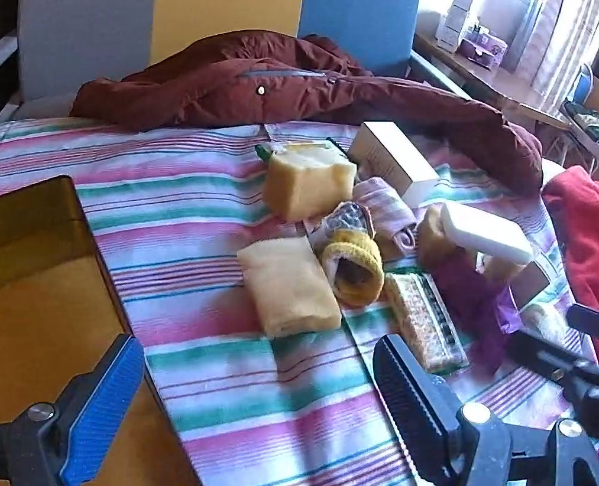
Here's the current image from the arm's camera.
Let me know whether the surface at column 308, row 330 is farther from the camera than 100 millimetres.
Yes
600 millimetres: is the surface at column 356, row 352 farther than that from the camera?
No
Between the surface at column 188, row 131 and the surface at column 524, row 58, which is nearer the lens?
The surface at column 188, row 131 is nearer the lens.
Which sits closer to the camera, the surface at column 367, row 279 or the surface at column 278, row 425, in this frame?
The surface at column 278, row 425 is closer to the camera.
